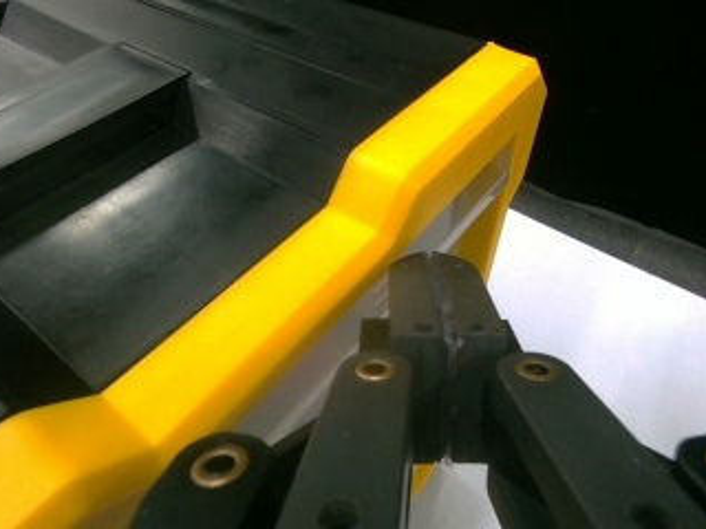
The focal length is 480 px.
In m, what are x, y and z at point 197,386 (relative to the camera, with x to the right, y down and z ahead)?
(-0.022, 0.018, 0.071)

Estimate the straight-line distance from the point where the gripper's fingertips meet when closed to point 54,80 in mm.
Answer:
102

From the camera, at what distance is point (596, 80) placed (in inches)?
47.12

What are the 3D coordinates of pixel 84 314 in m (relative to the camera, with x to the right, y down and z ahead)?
(-0.044, 0.008, 0.081)

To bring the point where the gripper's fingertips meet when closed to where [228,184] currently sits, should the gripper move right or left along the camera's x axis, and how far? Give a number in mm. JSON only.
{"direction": "left", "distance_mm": 43}

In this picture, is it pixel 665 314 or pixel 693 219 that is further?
pixel 693 219

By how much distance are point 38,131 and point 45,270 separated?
0.036 metres

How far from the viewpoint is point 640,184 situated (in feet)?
4.400

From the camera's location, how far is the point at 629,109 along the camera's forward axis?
1198 millimetres

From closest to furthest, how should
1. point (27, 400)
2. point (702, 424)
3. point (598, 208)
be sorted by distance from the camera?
point (27, 400) → point (702, 424) → point (598, 208)

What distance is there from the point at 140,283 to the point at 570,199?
1.659 metres

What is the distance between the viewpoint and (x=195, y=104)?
115 millimetres

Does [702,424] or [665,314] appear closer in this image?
[702,424]

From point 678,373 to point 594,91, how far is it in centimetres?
105.7

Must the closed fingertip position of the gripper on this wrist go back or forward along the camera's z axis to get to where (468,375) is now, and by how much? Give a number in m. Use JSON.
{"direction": "back", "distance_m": 0.035}

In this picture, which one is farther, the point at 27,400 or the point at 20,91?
the point at 20,91

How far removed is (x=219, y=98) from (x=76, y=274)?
50 mm

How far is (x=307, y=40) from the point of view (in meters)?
0.127

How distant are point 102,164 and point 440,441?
92mm

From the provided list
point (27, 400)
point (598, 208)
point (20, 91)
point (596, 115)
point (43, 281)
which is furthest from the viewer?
point (598, 208)

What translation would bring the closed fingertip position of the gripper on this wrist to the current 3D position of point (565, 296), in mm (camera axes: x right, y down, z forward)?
(190, 24, 339)

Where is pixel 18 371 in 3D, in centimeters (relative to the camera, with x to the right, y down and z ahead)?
(-4.7, 1.5, 6.9)

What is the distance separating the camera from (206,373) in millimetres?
72

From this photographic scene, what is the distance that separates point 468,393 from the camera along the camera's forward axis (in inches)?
3.08

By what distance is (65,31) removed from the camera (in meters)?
0.143

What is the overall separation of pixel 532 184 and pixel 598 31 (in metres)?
0.568

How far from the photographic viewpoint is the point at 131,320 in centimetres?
8.0
